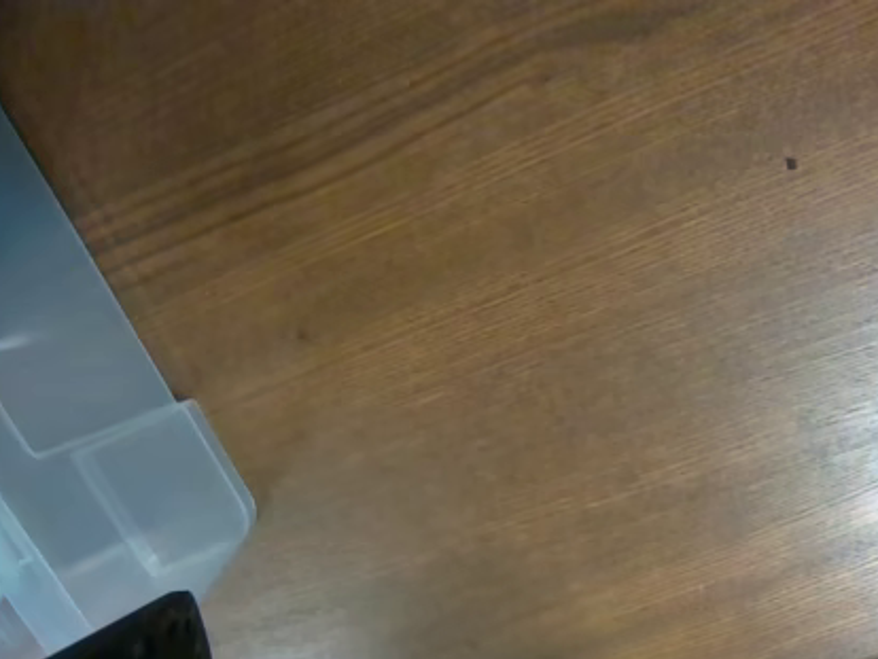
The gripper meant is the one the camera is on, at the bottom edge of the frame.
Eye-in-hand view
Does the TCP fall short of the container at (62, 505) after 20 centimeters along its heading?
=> No.
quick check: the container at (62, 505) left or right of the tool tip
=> left
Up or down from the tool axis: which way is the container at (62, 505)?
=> Down.
